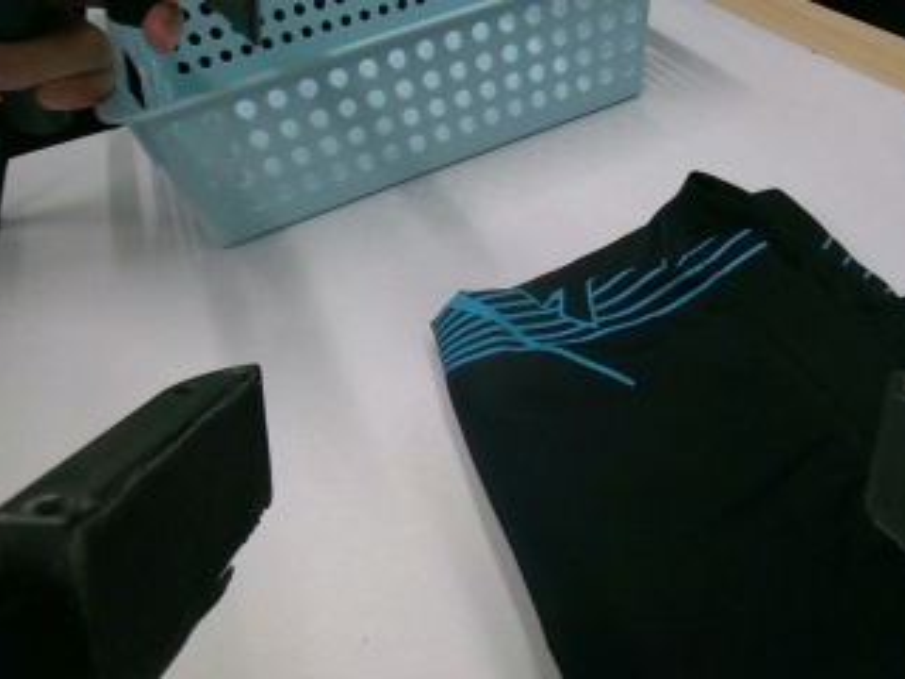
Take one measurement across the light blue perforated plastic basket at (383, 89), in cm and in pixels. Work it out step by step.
Actual size ≈ 22.4 cm
Opposite edges: (123, 123), (558, 123)
Apparent size = 558 − 123 = 435 px
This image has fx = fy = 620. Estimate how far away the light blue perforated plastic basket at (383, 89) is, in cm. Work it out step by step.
Depth = focal length × actual size / apparent size = 620 × 22.4 / 435 = 31.9 cm
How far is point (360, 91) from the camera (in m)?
0.302
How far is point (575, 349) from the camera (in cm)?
23.6
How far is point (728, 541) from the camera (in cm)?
17.6
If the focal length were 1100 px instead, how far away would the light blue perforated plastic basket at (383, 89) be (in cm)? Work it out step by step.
Depth = focal length × actual size / apparent size = 1100 × 22.4 / 435 = 56.6 cm
